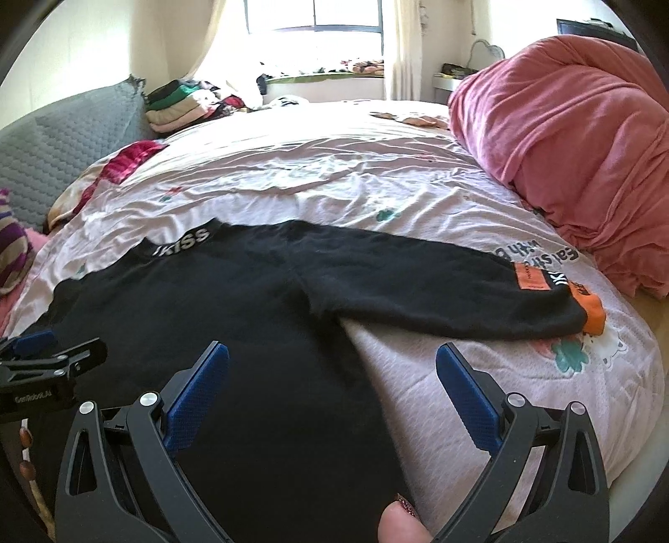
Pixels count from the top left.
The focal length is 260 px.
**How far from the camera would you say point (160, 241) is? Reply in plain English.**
35.7 cm, roughly.

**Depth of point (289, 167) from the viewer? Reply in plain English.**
Maybe 50.8 cm.

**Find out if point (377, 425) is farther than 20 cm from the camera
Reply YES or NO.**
NO

